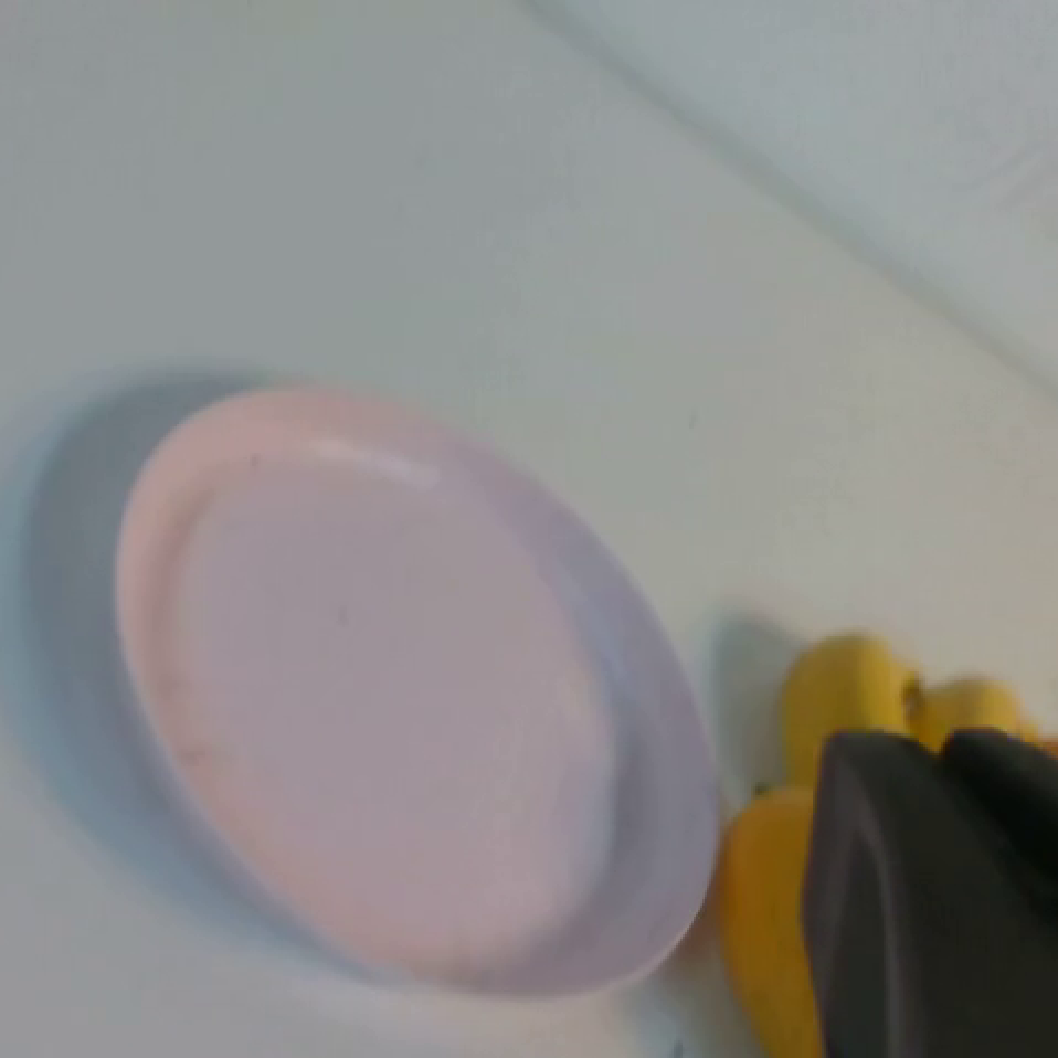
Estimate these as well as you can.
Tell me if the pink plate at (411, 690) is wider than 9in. No
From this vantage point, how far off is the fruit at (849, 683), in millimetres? Approx. 422mm
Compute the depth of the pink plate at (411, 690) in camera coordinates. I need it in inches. Approx. 14.3in
